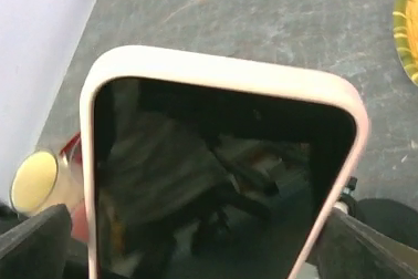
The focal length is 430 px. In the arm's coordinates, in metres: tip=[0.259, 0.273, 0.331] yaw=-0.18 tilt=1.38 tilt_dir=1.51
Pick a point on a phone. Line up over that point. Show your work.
Phone: pixel (210, 176)
Going straight down, the gripper lands at: (191, 215)
Offset right in the picture ~ 0.019 m
Offset up in the picture ~ 0.001 m
Picture right, in the arm's axes = (cos(yaw), sin(yaw)) = (cos(-0.18), sin(-0.18)) = (0.984, -0.179)
Picture up, in the arm's axes = (-sin(yaw), cos(yaw)) = (0.179, 0.984)
Move = offset right * picture right + offset up * picture up = 0.019 * (0.984, -0.179) + 0.001 * (0.179, 0.984) = (0.019, -0.002) m
Goal = tip + move = (0.259, 0.273) + (0.019, -0.002) = (0.278, 0.271) m
Distance to move = sqrt(0.019**2 + (-0.002)**2) = 0.019 m
Lined up already (within 0.02 m)? 0.019 < 0.02, so yes
